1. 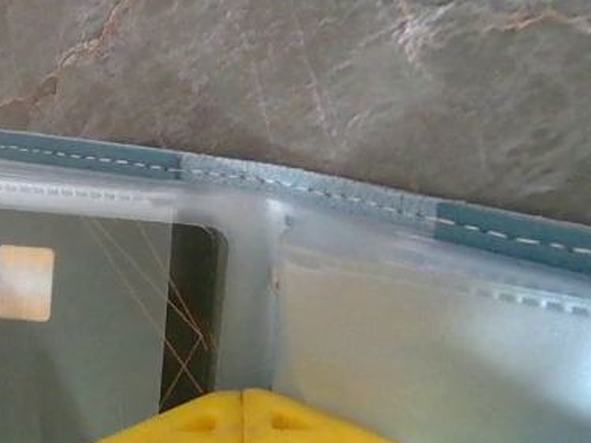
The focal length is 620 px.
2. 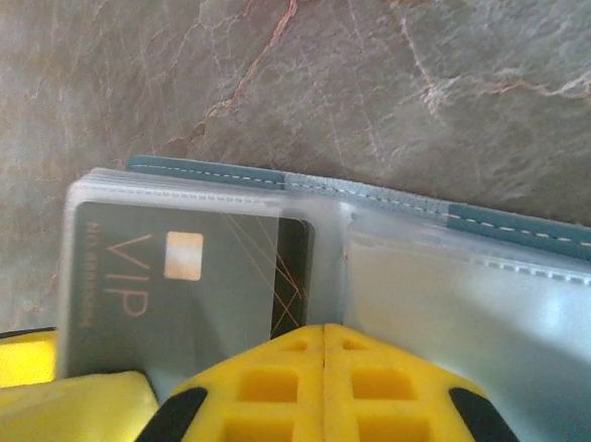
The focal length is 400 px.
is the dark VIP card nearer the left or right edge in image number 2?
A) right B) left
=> B
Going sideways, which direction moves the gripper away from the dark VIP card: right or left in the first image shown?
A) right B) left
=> A
